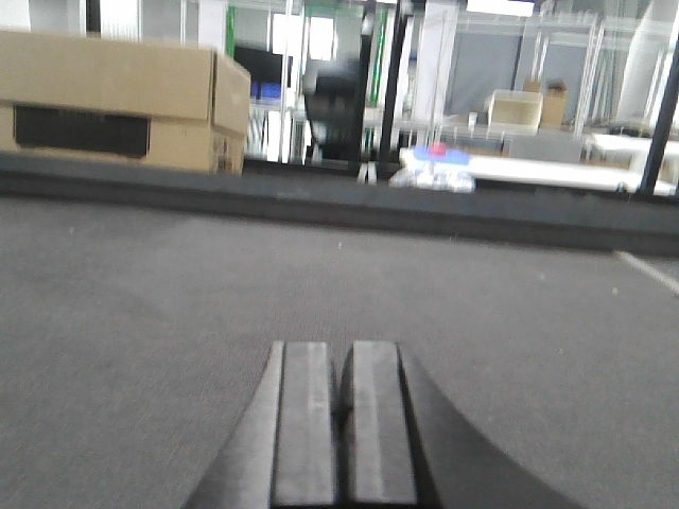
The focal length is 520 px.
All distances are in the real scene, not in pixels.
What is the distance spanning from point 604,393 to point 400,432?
436 mm

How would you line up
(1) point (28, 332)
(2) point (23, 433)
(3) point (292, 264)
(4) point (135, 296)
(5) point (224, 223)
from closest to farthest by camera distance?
(2) point (23, 433) → (1) point (28, 332) → (4) point (135, 296) → (3) point (292, 264) → (5) point (224, 223)

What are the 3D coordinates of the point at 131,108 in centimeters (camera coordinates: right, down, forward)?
(-37.3, -23.1, 94.7)

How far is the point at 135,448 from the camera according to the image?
33.0cm

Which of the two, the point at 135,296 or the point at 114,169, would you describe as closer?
the point at 135,296

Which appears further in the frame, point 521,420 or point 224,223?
point 224,223

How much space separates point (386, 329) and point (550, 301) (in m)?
0.242

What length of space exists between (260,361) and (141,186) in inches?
23.14

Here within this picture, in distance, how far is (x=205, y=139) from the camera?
96.1 cm

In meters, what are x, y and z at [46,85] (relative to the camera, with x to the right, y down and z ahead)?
(-0.519, -0.270, 0.938)

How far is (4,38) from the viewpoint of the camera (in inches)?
36.64

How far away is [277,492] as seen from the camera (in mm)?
72

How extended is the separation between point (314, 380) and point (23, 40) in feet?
3.501

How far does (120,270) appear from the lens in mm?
623

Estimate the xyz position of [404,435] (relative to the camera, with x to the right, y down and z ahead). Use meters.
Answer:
(0.011, 0.032, 0.085)

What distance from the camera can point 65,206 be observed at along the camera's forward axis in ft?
2.914

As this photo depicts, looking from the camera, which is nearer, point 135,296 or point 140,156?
point 135,296

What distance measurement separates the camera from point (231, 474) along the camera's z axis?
0.076m

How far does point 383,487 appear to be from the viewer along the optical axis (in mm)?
74

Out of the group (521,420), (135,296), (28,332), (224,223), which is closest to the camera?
(521,420)

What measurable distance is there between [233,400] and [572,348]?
342 millimetres

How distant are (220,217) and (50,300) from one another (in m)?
0.384

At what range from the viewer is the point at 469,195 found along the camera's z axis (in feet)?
3.032
